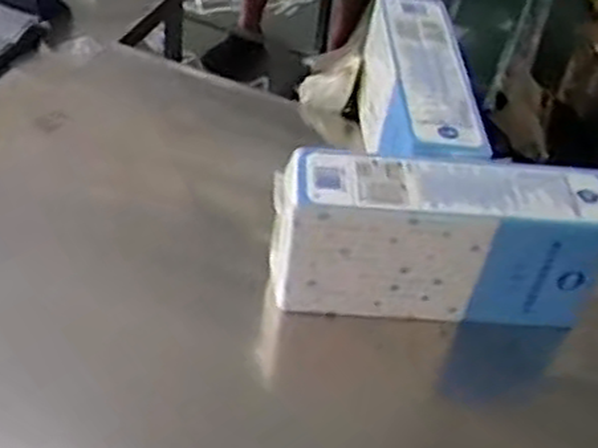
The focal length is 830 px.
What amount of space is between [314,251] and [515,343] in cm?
28.2

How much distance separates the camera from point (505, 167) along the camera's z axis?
2.889 ft

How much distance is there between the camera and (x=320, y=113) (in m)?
1.190

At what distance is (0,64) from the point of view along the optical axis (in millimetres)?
1162

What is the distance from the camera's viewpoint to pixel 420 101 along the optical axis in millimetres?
950

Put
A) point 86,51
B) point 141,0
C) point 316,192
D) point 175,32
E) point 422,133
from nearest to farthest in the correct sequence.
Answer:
point 316,192, point 422,133, point 86,51, point 175,32, point 141,0

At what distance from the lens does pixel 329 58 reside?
3.945 ft

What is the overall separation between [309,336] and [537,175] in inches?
11.89

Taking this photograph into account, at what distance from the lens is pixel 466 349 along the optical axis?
3.093ft

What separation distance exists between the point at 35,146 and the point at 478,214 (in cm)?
57.1

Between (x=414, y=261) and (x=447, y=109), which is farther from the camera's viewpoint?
(x=447, y=109)

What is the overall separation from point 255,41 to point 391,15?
5.743ft

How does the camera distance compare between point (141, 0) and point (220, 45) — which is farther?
point (220, 45)

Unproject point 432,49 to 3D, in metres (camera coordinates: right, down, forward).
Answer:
(0.167, -0.217, 1.028)

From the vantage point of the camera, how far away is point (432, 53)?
3.367 feet

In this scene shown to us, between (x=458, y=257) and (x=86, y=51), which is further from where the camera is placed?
(x=86, y=51)

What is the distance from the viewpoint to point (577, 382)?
0.982 m

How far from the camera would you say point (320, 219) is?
2.631ft

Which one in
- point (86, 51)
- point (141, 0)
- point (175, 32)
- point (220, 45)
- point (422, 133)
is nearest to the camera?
point (422, 133)

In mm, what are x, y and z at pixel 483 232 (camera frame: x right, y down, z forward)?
(182, 9, 817)

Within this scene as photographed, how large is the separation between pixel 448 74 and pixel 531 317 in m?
0.302

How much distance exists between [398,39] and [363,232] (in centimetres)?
32.2

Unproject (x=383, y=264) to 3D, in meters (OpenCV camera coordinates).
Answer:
(0.087, 0.041, 0.846)
